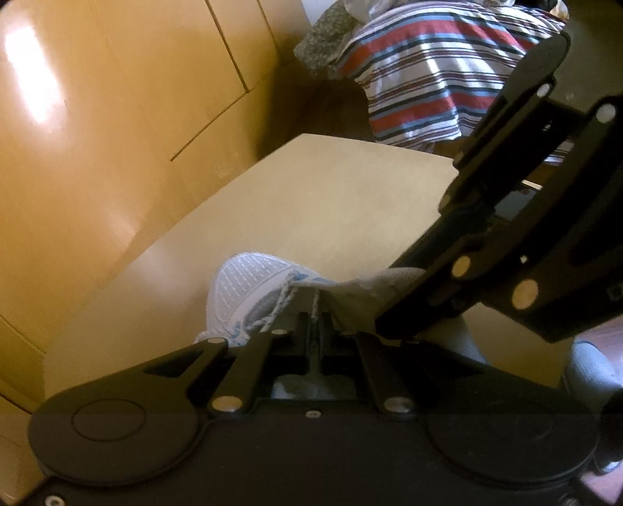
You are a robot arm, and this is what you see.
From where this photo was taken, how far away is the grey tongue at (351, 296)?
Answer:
It's roughly 13 cm from the lens.
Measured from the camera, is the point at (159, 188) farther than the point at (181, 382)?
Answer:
Yes.
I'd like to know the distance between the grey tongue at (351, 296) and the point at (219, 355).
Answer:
6 cm or so.
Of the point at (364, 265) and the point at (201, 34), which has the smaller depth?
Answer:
The point at (364, 265), it seems.
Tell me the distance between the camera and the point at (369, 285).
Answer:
The camera is 12 cm from the point at (369, 285).
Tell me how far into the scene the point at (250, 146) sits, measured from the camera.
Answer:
About 75 cm.
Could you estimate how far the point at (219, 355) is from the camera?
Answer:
I'd say 8 cm.
